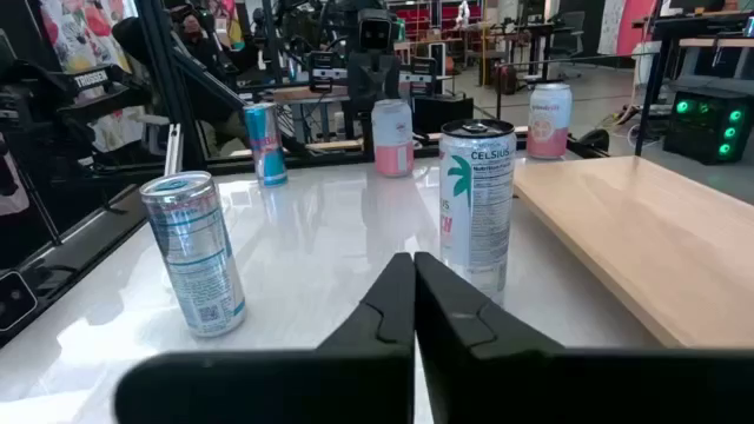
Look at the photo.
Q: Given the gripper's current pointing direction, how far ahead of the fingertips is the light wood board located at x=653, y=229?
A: 22.4 cm
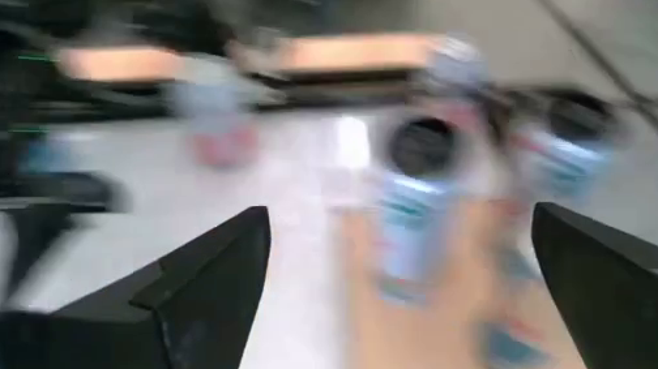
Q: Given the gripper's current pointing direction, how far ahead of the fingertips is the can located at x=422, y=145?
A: 13.9 cm
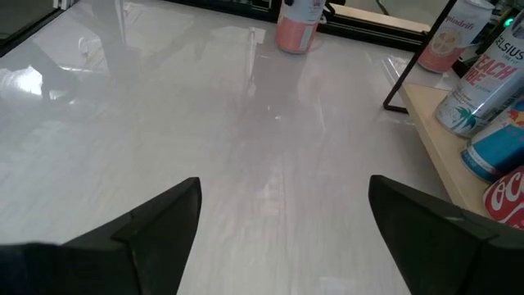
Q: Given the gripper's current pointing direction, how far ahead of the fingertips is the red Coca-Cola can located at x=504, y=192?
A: 9.7 cm
